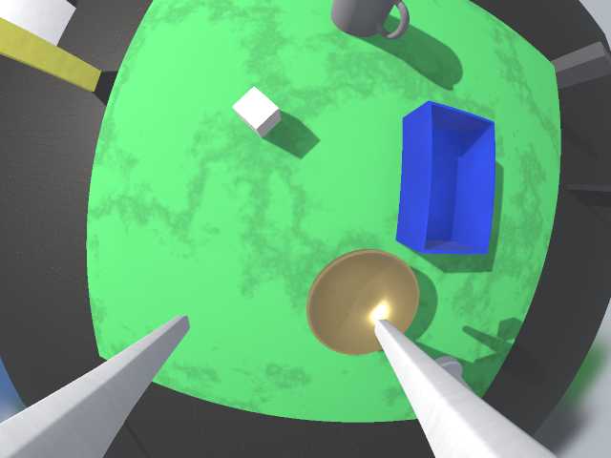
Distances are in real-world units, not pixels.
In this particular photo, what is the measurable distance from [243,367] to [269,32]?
1.535 feet

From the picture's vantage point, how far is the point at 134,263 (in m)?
0.287

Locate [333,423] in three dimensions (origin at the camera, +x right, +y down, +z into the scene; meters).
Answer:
(0.195, 1.344, 1.331)

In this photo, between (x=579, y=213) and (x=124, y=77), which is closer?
(x=124, y=77)

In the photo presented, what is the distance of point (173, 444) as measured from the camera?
136.4cm

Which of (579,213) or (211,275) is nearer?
(211,275)

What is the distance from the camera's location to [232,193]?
0.280 m

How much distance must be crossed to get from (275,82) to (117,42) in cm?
167.4

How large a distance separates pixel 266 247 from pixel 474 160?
283 mm

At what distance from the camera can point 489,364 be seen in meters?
0.340

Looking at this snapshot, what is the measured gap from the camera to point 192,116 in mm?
264

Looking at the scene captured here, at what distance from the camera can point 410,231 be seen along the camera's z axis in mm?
255

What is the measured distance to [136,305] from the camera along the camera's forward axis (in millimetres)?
296

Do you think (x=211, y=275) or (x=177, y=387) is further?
(x=177, y=387)

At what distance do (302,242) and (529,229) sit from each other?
0.391m

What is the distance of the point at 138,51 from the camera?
24.2 centimetres

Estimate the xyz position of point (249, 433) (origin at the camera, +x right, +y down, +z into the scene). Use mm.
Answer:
(-407, 1493, 1331)
